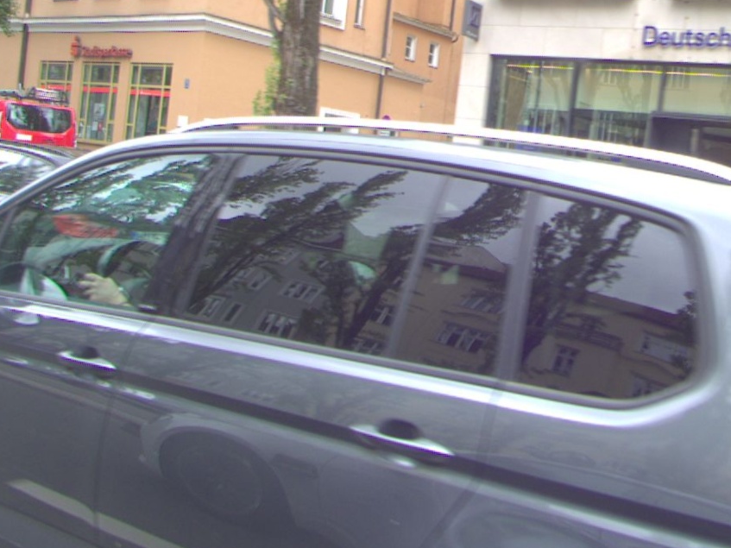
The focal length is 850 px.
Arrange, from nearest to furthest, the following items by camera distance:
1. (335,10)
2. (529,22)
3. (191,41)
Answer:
(529,22)
(191,41)
(335,10)

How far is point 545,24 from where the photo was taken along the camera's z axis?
16.4 meters

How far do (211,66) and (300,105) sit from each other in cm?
1281

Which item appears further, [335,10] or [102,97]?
[102,97]

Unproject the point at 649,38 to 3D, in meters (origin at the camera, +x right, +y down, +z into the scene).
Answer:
(5.27, -4.21, 15.04)

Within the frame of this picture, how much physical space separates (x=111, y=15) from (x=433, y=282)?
27615 mm

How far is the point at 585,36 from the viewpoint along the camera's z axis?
52.1 feet

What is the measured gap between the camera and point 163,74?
31064mm

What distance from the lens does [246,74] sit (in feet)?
84.9

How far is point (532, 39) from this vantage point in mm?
16539

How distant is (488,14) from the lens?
56.3ft

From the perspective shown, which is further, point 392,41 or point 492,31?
point 392,41

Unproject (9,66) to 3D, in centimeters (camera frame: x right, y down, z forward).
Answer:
(-1250, -719, 3274)

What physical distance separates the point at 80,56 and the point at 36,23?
10.1 ft

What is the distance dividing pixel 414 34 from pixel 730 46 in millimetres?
21646

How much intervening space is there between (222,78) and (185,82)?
1.04 metres

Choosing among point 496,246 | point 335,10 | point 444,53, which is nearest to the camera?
point 496,246

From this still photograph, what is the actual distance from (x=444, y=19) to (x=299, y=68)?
24582 millimetres

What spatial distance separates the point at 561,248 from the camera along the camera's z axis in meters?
1.77

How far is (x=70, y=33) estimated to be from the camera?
30068 mm

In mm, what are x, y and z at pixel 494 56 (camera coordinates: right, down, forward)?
(2665, -4343, 17288)

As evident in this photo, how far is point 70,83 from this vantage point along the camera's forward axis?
30.1m

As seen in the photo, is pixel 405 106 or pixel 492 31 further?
pixel 405 106
